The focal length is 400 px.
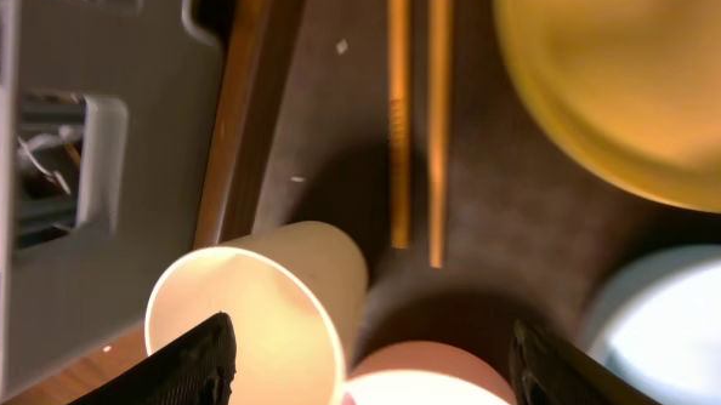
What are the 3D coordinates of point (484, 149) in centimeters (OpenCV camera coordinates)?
(5.9, -2.5, 18.5)

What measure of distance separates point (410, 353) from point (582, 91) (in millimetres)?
143

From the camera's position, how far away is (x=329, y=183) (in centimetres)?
20.5

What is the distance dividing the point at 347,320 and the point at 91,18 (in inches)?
5.45

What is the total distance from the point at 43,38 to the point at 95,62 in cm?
1.9

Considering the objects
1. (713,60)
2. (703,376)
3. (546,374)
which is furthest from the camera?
(703,376)

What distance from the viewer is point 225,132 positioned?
21.2 cm

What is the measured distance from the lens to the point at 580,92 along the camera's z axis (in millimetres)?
169

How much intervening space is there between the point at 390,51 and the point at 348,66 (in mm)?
21

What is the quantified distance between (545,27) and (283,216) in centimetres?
15.4

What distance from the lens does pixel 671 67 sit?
0.160 meters

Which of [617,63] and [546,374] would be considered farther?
[617,63]

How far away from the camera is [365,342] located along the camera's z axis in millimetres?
218

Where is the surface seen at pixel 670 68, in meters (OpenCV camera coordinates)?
(0.129, -0.056, 0.160)

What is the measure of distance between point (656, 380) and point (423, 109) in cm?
17.0

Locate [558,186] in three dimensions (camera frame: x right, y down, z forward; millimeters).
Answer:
(92, -8, 180)

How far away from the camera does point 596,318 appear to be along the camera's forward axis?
18.2 centimetres

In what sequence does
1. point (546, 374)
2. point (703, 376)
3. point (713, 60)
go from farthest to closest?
point (703, 376) → point (713, 60) → point (546, 374)

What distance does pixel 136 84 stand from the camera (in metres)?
0.161

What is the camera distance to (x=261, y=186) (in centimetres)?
21.3

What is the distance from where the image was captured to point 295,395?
0.156 m

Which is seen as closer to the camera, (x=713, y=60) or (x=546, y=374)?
(x=546, y=374)
